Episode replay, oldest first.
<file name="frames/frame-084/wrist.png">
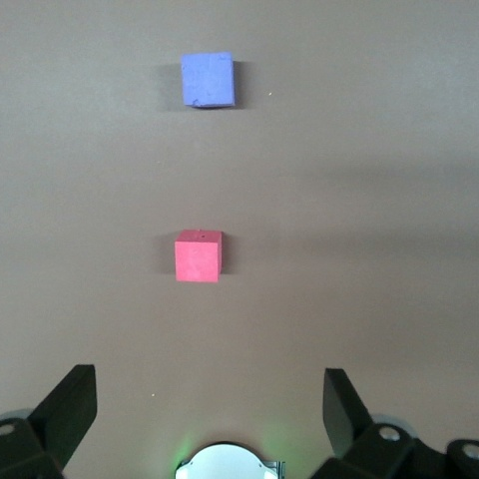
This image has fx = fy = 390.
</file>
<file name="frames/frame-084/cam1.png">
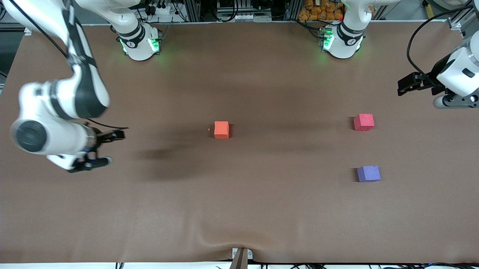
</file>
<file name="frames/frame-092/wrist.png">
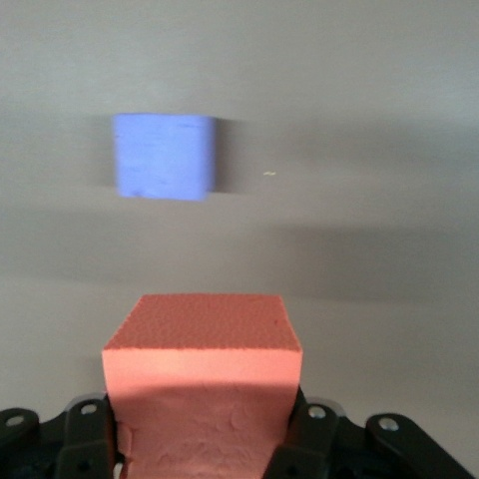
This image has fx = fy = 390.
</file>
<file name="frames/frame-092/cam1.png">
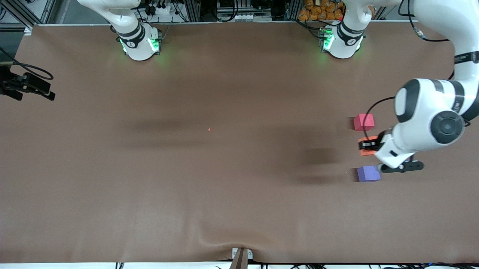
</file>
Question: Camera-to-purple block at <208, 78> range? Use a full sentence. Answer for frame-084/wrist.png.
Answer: From the lens, the purple block at <208, 78> is about 46.9 cm away.

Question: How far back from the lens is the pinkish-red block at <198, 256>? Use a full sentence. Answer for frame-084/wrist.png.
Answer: The pinkish-red block at <198, 256> appears at a camera distance of 53.8 cm.

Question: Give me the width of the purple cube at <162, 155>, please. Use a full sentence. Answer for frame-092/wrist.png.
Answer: To grasp the purple cube at <162, 155>, the gripper must open about 5.8 cm.

